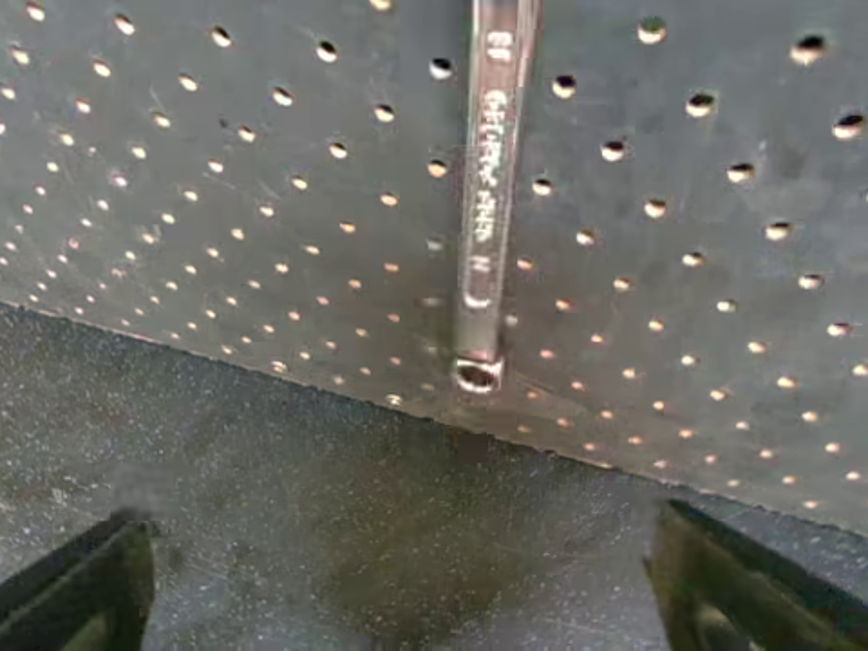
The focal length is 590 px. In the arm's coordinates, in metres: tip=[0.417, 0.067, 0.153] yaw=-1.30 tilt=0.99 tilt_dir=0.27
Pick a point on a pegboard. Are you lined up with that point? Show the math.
Pegboard: pixel (93, 199)
Spot straight below the gripper: (403, 612)
Gap right in the image ≈ -0.110 m
Gap up in the image ≈ 0.119 m
Image right, in the arm's axes = (cos(yaw), sin(yaw)) = (cos(-1.30), sin(-1.30)) = (0.267, -0.964)
Image up, in the arm's axes = (-sin(yaw), cos(yaw)) = (0.964, 0.267)
Move = gap right * image right + gap up * image up = -0.110 * (0.267, -0.964) + 0.119 * (0.964, 0.267) = (0.085, 0.138) m
Target = tip + move = (0.417, 0.067) + (0.085, 0.138) = (0.502, 0.205) m
Distance to move = sqrt(0.085^2 + 0.138^2) = 0.162 m
Lined up (within 0.02 m)? 0.162 >= 0.02, so no
